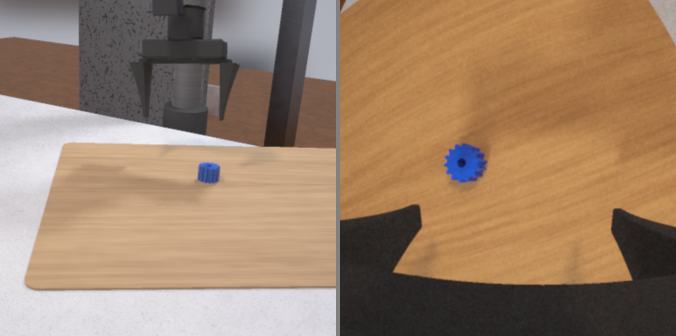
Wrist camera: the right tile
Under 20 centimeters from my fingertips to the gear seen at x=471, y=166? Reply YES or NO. YES
